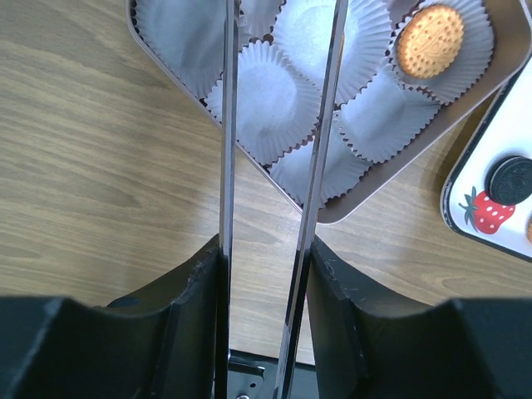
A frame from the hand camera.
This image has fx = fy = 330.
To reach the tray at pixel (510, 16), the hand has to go right.
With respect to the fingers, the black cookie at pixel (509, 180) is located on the right.
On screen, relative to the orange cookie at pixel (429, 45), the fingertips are lower.
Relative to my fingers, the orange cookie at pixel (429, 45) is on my right.
